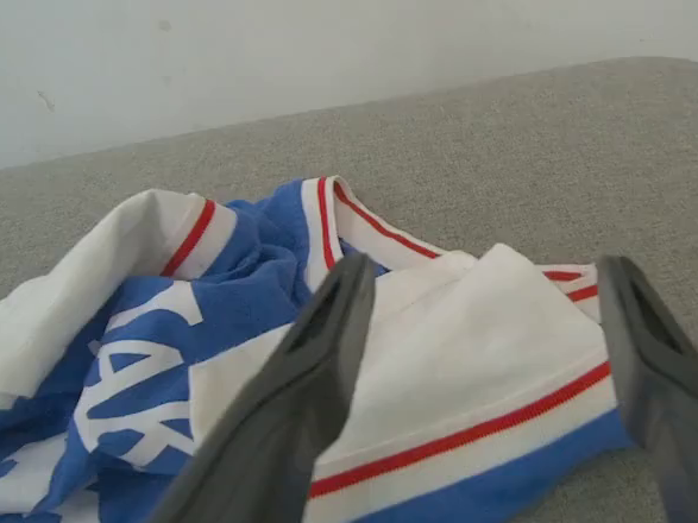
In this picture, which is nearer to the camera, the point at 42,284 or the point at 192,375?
the point at 192,375

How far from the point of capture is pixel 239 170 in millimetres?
383

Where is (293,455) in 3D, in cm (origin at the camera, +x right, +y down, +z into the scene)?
(-0.7, 2.4, 8.1)

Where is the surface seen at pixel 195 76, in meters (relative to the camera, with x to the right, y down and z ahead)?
(-0.135, -0.166, 0.552)

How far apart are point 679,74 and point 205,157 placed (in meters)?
0.34

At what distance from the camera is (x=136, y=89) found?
1.843 feet

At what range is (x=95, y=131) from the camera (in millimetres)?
590

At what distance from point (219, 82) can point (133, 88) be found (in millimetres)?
73

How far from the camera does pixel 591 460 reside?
0.20 m

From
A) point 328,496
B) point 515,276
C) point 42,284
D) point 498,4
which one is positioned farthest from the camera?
point 498,4

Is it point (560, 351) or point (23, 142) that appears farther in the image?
point (23, 142)

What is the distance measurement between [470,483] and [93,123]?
52.1 cm

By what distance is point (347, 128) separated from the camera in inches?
15.70

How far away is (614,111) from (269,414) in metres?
0.35

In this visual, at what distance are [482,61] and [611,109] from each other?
202 mm

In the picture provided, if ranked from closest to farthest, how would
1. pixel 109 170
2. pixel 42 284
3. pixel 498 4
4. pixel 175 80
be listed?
pixel 42 284 → pixel 109 170 → pixel 498 4 → pixel 175 80

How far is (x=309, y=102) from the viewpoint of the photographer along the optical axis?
22.28 inches

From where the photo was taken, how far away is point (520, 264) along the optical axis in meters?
0.21

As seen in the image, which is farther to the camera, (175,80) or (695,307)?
(175,80)

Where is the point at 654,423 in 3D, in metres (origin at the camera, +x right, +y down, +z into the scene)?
(0.041, 0.022, 0.075)

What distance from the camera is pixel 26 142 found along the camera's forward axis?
0.60 meters

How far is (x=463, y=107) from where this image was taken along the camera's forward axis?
0.40m

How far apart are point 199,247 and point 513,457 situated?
0.15 meters
